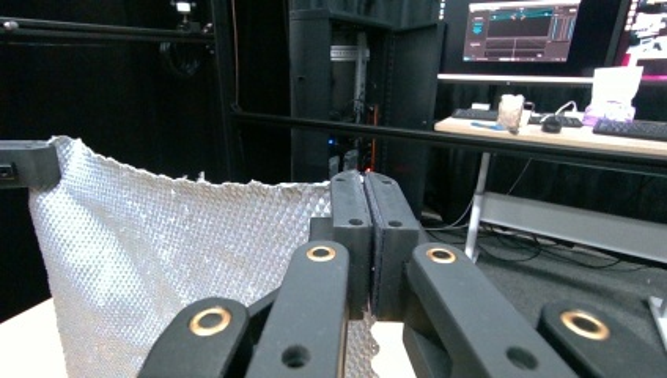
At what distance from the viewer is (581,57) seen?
4.091ft

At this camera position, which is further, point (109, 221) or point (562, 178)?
point (562, 178)

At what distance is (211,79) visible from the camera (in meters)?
1.41

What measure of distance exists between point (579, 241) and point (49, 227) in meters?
1.70

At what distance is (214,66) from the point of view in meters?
1.37

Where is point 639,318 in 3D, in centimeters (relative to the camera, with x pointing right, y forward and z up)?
(119.8, 133.0, -50.9)

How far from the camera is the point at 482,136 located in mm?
1019

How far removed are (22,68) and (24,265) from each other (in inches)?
21.91

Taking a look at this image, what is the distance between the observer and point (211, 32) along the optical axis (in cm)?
131.5

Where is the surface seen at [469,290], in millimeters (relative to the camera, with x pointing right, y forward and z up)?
(24, 61, -18)

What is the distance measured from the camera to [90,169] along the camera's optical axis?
0.645ft

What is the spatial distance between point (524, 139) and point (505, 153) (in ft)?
0.41

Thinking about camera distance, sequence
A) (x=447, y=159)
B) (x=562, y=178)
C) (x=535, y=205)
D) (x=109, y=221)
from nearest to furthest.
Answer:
(x=109, y=221), (x=535, y=205), (x=562, y=178), (x=447, y=159)

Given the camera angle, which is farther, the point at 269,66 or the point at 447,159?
the point at 447,159

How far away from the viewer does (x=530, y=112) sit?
1.22 m

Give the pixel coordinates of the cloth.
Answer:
(172, 243)

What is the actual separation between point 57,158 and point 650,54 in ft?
5.23

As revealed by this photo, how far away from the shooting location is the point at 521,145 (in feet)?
3.06
